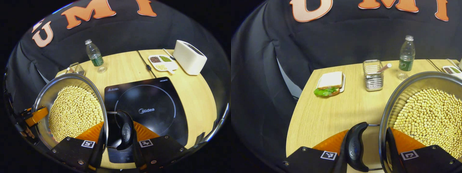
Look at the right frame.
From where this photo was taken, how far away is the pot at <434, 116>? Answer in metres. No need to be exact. 0.14 metres.
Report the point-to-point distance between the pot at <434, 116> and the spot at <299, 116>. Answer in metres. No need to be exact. 0.43 metres.
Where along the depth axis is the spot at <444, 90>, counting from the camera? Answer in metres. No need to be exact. 0.15 metres.
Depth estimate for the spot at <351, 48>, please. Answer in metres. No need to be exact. 0.52 metres.
